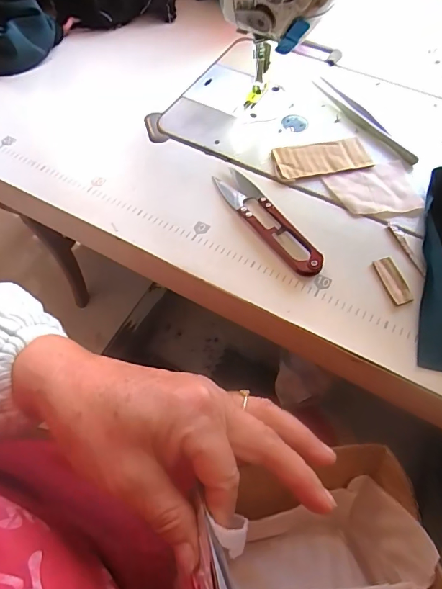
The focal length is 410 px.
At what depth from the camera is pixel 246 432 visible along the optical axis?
0.712 ft

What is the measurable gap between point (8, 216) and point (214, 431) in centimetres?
112.0

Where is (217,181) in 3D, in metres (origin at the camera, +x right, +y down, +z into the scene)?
(-0.003, -0.093, 0.338)

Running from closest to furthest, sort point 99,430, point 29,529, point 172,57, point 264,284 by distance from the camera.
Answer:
point 99,430, point 29,529, point 264,284, point 172,57

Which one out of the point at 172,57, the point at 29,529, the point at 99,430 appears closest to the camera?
the point at 99,430

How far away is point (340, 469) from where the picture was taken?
0.275 metres

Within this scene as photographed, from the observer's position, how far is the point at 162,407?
0.199 m

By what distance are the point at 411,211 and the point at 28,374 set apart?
292mm

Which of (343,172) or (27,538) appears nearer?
(27,538)

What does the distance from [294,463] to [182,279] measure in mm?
149

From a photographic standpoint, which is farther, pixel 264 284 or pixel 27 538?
pixel 264 284

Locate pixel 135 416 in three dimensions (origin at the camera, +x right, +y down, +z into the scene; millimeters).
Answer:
(-42, 60, 199)

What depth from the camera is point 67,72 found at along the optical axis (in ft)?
1.420

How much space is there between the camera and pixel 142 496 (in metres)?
0.199

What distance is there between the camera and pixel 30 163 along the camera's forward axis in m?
0.350

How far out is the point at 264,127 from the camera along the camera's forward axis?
0.373m

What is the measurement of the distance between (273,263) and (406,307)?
0.095 m

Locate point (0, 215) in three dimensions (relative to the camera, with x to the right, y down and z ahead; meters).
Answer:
(-0.603, -0.215, 1.113)

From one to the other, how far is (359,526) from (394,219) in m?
0.223

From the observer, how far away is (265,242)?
0.999 feet

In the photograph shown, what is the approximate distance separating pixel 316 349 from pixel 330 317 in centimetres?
2.4

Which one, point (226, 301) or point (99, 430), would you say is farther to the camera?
point (226, 301)

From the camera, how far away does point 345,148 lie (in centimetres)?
35.3
